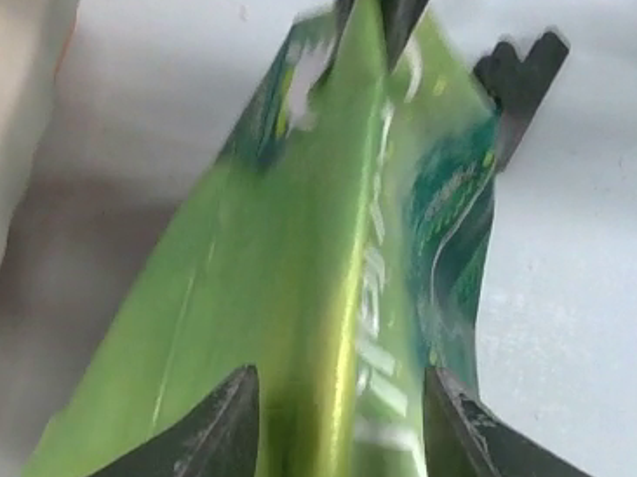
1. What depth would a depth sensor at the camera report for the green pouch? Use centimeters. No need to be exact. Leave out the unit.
16
